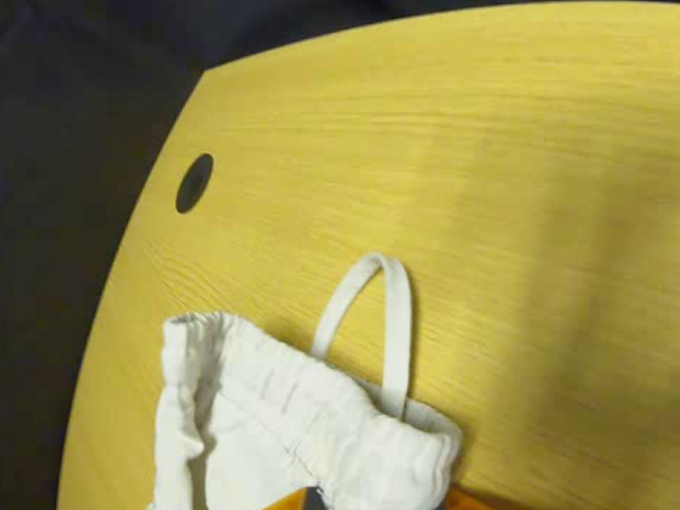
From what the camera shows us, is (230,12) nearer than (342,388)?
No

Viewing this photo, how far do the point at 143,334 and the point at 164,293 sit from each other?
0.148ft

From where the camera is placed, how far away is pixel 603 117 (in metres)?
0.138

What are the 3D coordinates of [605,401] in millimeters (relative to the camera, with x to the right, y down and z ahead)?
(71, 43, 103)

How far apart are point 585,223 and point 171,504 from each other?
21.1 cm

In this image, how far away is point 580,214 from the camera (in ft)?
0.434

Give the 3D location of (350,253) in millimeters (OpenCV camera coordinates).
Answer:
(4, -1, 199)

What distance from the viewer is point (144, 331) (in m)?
0.332

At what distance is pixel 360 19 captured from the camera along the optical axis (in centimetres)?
51.2

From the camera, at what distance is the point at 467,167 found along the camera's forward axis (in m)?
0.175

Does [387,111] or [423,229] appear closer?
[423,229]

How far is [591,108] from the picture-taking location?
14.3 centimetres

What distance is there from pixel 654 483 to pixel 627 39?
6.91 inches

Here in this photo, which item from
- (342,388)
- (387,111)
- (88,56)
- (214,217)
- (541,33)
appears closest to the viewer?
(342,388)

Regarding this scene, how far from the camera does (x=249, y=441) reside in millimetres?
163

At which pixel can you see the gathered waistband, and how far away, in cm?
[360,457], 11.6 cm

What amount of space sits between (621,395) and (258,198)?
0.229 meters

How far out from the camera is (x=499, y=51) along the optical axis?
0.614ft
